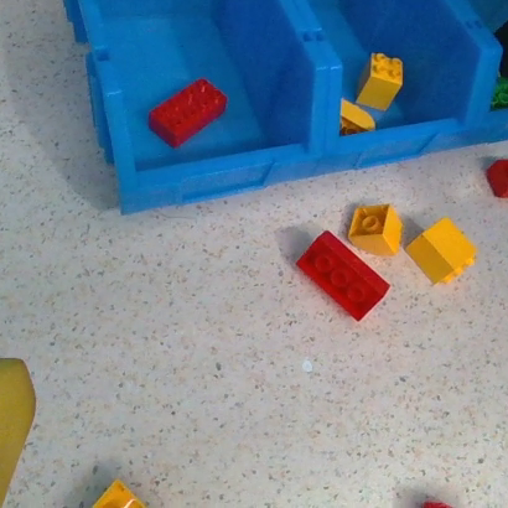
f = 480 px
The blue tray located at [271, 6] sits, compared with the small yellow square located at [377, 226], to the left in the photo.
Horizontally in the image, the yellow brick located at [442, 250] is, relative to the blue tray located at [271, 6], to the right.
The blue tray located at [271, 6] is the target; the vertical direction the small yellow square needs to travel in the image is up.
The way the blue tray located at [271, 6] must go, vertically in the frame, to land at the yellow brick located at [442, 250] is down.
